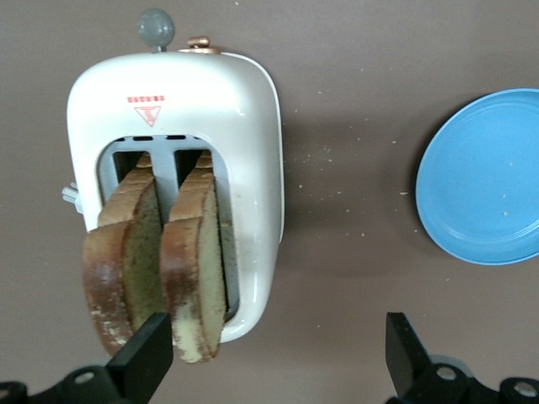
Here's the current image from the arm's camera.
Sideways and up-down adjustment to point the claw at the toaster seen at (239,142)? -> Roughly 3.1 centimeters left and 8.2 centimeters up.
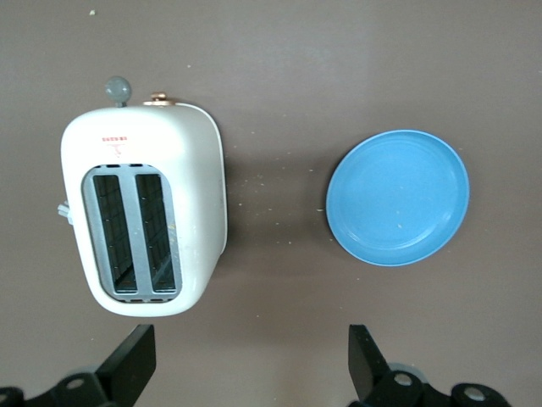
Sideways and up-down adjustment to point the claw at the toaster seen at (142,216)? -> Roughly 12.0 centimeters left and 3.8 centimeters up.
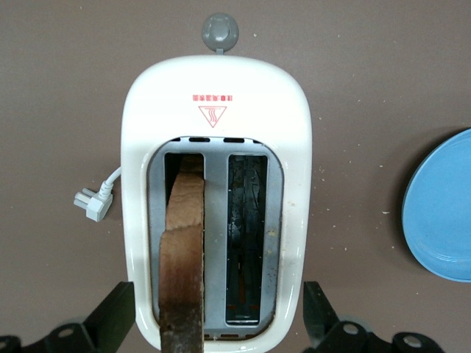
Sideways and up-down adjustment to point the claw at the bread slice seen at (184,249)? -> Roughly 1.4 centimeters left and 3.4 centimeters up.
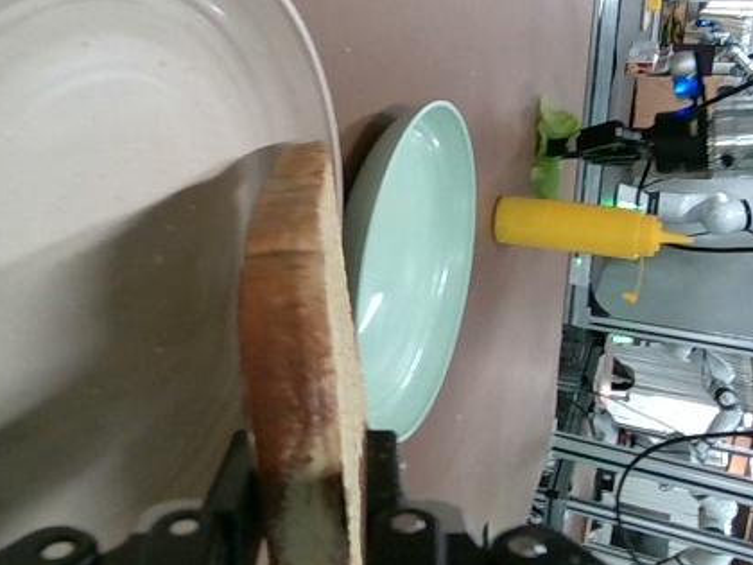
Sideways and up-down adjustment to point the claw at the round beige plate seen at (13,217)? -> Roughly 7.3 centimeters left and 5.9 centimeters up.
